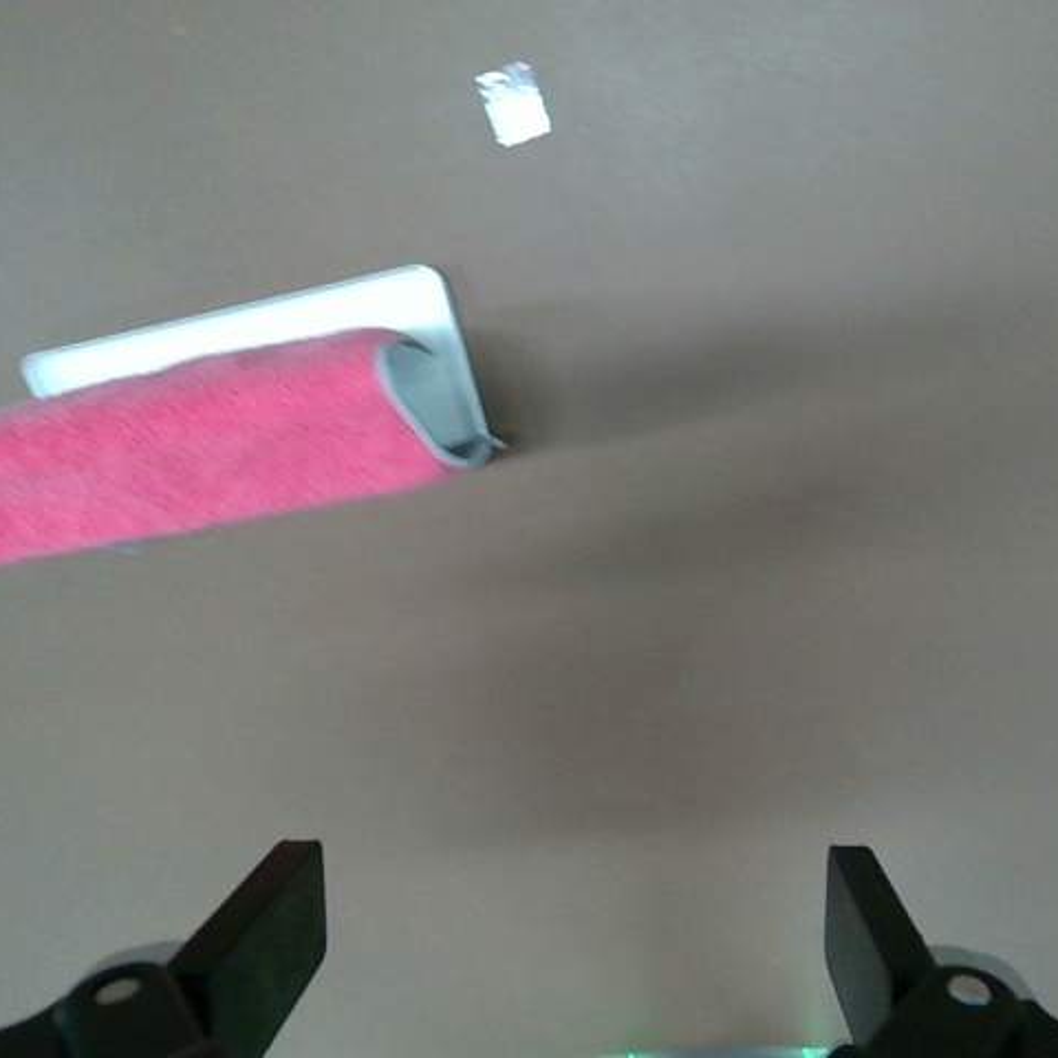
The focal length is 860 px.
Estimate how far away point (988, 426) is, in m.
0.440
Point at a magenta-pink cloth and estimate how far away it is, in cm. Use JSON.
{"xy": [164, 441], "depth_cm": 33.4}
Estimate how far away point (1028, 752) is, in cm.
50.8
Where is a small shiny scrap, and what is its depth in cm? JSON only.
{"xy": [512, 106], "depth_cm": 40.2}
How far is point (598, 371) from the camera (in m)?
0.444
